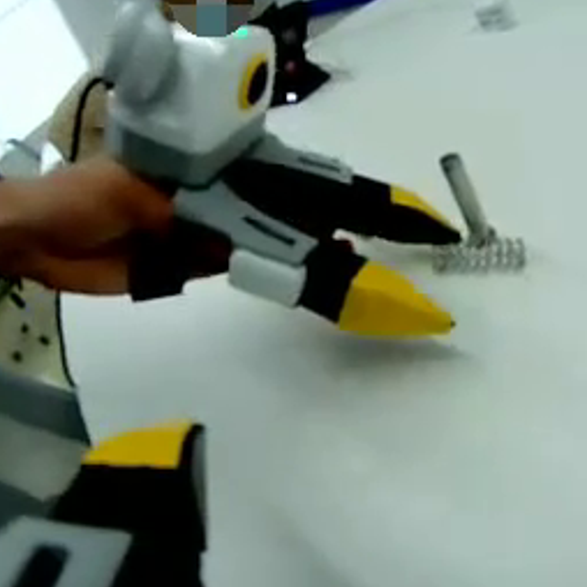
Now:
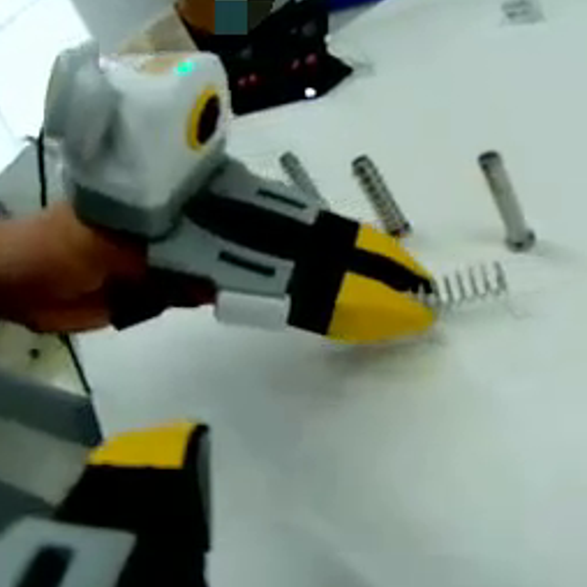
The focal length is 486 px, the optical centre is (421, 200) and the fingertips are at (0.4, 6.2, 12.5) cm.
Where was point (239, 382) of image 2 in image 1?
[233, 377]
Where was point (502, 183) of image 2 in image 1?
[463, 184]
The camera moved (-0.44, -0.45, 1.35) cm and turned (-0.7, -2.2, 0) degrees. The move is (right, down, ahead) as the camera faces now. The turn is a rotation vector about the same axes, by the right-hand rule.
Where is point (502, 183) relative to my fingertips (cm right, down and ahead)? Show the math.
Same point in image 1: (463, 184)
Lens distortion: too large to triangulate
Estimated depth ≈ 23.5 cm
Right of the camera = (x − centre x) × depth / focal length = (502 − 421) × 23.5 / 486 = 3.9 cm
Down from the camera = (y − centre y) × depth / focal length = (183 − 200) × 23.5 / 486 = -0.8 cm
From the fingertips = (right, down, depth) − fingertips = (3.9, -0.8, 23.5) − (0.4, 6.2, 12.5) = (3.5, -7.0, 11.0) cm
Between the fingers? no
